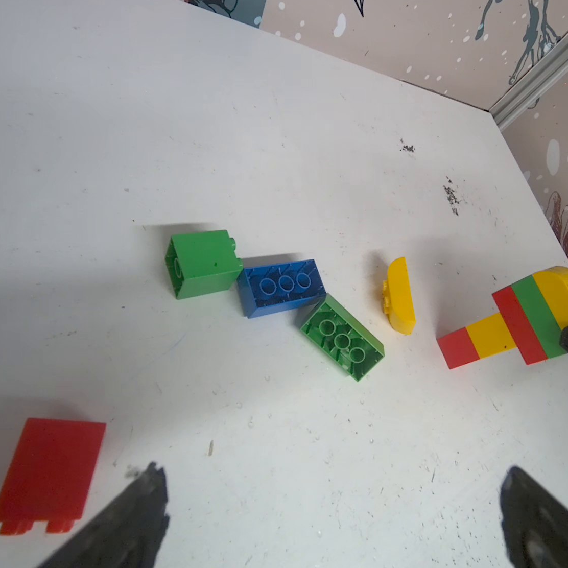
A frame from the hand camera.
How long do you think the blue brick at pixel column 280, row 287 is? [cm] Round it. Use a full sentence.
The span of the blue brick at pixel column 280, row 287 along its longest direction is 7 cm.
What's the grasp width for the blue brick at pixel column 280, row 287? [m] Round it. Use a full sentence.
The breadth of the blue brick at pixel column 280, row 287 is about 0.04 m.
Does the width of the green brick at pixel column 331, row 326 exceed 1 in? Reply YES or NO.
YES
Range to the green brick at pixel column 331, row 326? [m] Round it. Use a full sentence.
The green brick at pixel column 331, row 326 appears at a camera distance of 0.27 m.
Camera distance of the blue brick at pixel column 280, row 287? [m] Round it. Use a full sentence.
Looking through the camera, the blue brick at pixel column 280, row 287 is about 0.26 m away.
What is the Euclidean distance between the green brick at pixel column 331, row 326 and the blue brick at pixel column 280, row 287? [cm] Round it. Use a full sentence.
The distance separating the green brick at pixel column 331, row 326 and the blue brick at pixel column 280, row 287 is roughly 5 cm.
